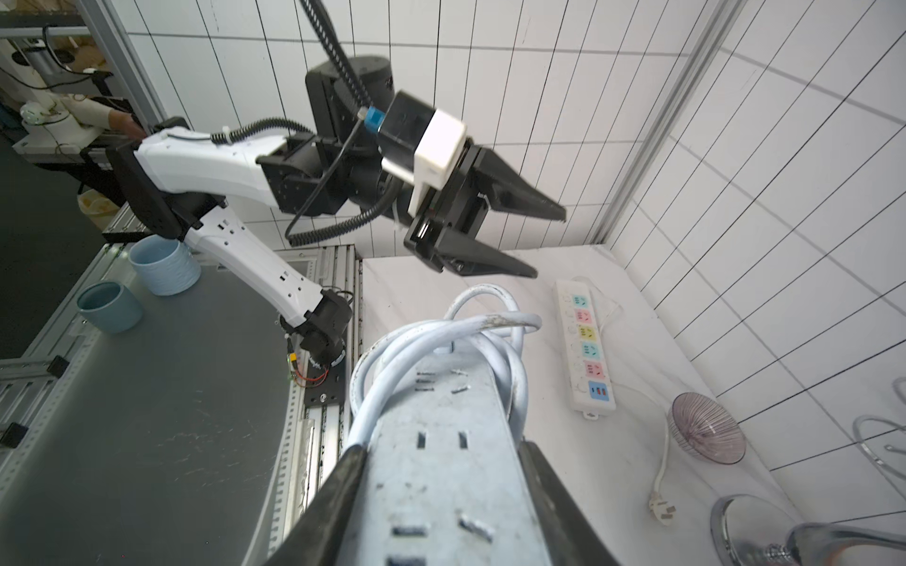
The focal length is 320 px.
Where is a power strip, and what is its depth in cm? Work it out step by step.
Pixel: (583, 352)
Edge pixels: (572, 281), (595, 419)
Size in the image = √((595 - 572)² + (419 - 281)²) = 140 px
True size ≈ 30.4 cm
Distance = focal length × true size / size in the image = 320 × 30.4 / 140 = 69.5 cm
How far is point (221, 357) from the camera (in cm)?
61.1
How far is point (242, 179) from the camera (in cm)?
36.0
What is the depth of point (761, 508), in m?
0.502
